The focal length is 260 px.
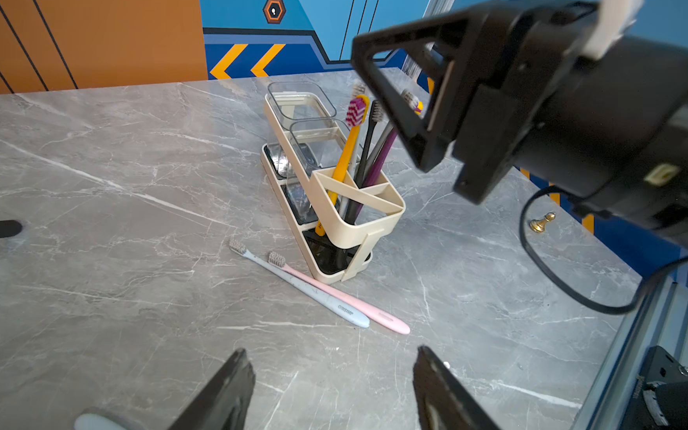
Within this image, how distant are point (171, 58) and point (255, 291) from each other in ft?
1.398

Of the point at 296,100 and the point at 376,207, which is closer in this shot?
the point at 376,207

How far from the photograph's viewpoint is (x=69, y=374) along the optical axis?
210 millimetres

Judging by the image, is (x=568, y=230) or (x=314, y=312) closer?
(x=314, y=312)

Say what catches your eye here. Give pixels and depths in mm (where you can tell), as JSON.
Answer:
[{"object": "cream-white toothbrush holder", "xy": [356, 222]}, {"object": "blue toothbrush", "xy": [304, 286], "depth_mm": 304}, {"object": "yellow toothbrush", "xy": [344, 152], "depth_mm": 256}, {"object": "small gold pawn", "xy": [541, 223], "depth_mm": 492}, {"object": "pink toothbrush", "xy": [368, 309], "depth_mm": 310}]

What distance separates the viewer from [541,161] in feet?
0.385

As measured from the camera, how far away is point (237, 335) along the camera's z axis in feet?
0.859

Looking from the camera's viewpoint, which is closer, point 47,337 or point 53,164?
point 47,337

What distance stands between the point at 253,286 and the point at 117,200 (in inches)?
7.59

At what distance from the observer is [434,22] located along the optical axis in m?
0.118

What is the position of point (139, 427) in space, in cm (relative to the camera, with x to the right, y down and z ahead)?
(-16.4, 15.9, 20.6)

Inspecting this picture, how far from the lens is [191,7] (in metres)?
0.418

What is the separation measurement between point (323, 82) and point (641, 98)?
591 mm

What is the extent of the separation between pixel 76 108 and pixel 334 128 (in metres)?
0.381

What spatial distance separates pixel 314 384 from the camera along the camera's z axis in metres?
0.257

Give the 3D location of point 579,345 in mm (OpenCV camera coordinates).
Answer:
(323, 169, 377)

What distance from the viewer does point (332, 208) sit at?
9.92 inches

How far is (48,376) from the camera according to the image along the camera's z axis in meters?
0.206
